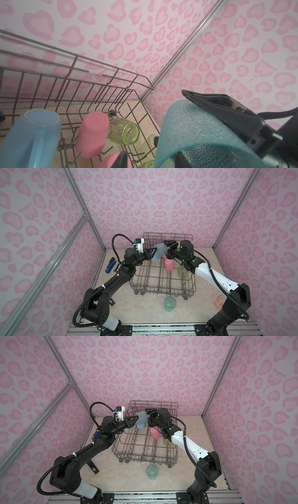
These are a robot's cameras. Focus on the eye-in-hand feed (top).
**Tell me the gap between the fingertips and the upended light-blue mug located at (29, 145). Tell me briefly.**
My estimate: 0.23 m.

**Is the fingertip distance to the blue mug located at (14, 140) shorter than 0.38 m?**
yes

**Whether the pink tumbler located at (93, 132) is to the gripper's right.**
no

